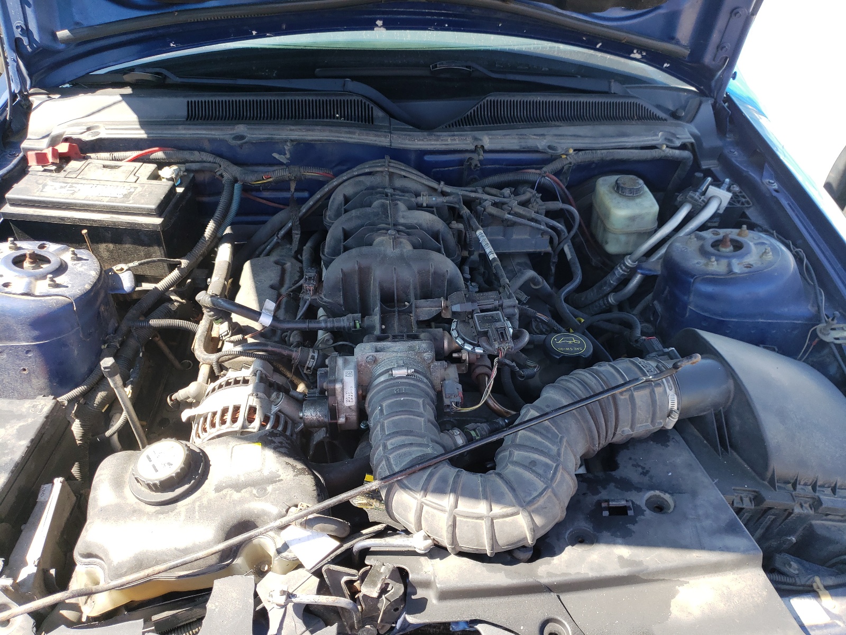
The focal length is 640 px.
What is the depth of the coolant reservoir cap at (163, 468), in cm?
76.9
